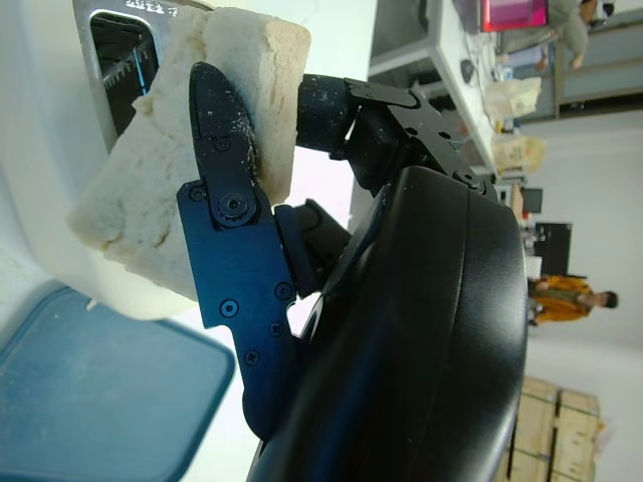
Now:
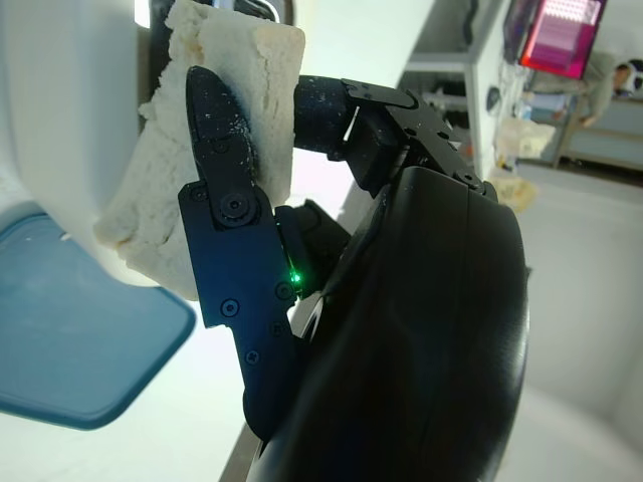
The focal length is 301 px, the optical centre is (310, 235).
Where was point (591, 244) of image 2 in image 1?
[623, 181]
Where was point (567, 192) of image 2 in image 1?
[578, 138]
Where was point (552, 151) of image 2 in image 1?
[548, 102]
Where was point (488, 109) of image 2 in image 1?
[467, 82]
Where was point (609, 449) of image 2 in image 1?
out of view
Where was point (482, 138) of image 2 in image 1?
[471, 109]
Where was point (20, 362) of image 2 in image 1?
[76, 439]
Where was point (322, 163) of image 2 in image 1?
[316, 176]
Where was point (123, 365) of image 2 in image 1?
[176, 421]
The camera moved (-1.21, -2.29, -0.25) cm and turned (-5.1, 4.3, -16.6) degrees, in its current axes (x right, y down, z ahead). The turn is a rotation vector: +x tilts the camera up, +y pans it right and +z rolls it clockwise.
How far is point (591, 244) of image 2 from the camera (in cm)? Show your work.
Same point in image 1: (623, 181)
Lens distortion: too large to triangulate
Depth by eye ≈ 405.2 cm
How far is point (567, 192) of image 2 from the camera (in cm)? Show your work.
Same point in image 1: (578, 138)
Lens distortion: small
With the camera's turn undone = (578, 138) rotated by (5.1, -4.3, 16.6) degrees = (564, 190)
Parallax in x = 564 − 567 = -3 px, too small to triangulate
Depth by eye ≈ 432.1 cm
